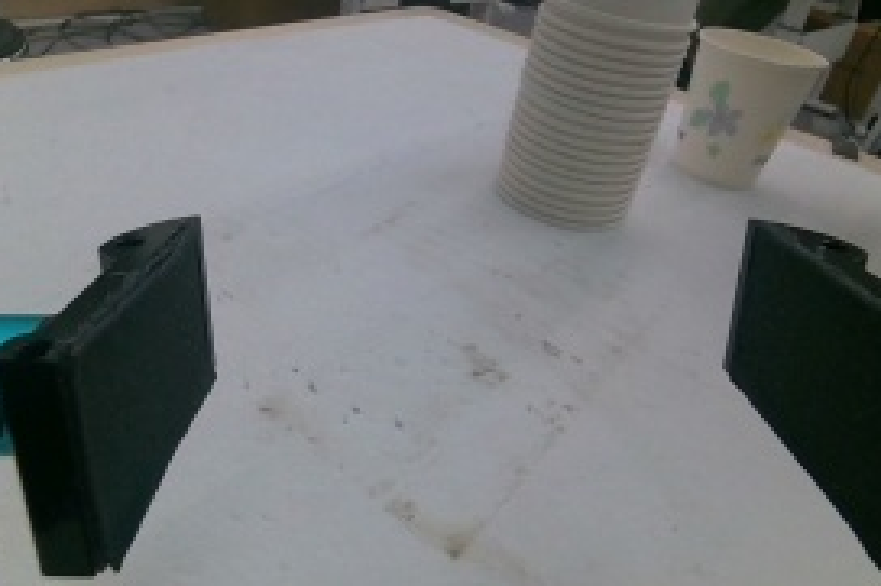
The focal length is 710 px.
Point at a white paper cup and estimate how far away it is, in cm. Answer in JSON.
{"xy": [753, 79], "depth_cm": 38.8}
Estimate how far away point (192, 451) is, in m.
0.196
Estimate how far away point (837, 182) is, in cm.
48.2
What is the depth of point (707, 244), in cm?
36.2
